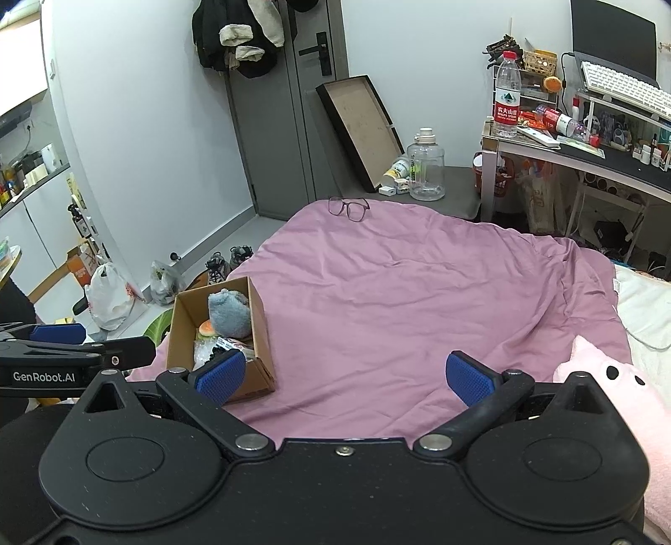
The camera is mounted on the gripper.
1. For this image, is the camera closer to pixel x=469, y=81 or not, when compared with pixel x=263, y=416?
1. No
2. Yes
1.
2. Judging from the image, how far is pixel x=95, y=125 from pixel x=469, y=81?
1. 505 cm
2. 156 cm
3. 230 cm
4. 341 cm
2.
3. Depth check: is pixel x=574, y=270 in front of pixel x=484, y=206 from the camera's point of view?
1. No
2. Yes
2.
